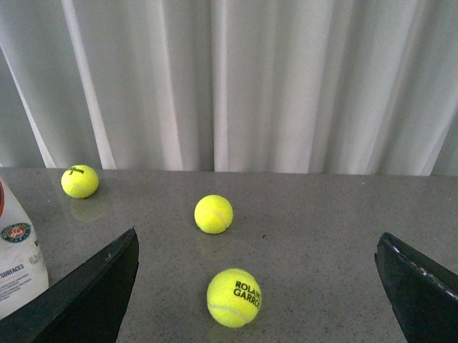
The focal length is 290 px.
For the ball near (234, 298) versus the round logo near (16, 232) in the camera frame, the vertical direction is down.
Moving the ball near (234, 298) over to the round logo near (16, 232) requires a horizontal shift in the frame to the left.
